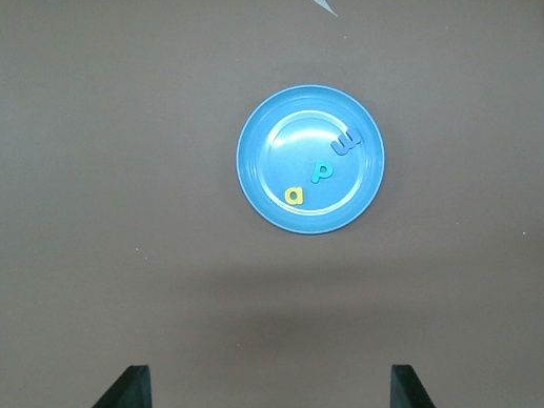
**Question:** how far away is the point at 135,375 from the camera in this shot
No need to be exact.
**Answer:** approximately 5 in

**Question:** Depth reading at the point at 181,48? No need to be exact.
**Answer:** approximately 22 in

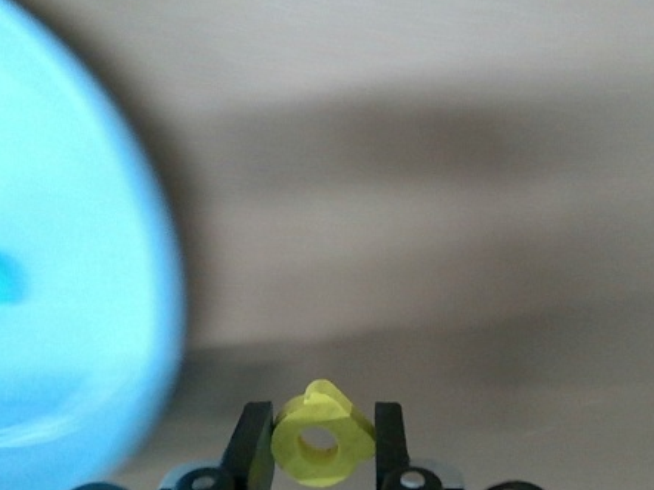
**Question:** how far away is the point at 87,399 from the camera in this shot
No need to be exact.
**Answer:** approximately 8 in

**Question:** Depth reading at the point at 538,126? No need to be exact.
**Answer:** approximately 7 in

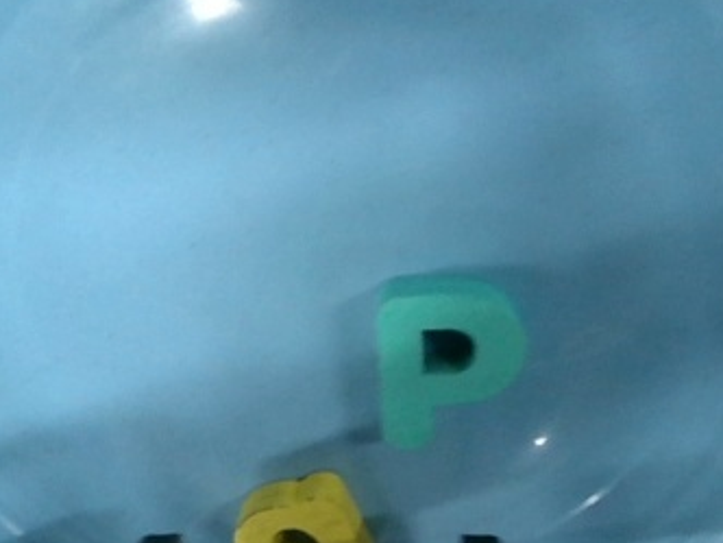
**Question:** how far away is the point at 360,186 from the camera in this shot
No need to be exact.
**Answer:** approximately 6 in

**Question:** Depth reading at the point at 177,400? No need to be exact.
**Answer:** approximately 6 in

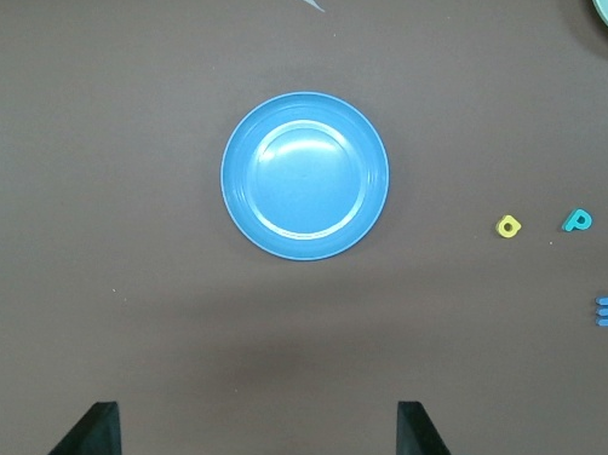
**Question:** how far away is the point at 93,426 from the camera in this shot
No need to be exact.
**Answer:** approximately 5 in

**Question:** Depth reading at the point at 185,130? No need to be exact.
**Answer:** approximately 22 in

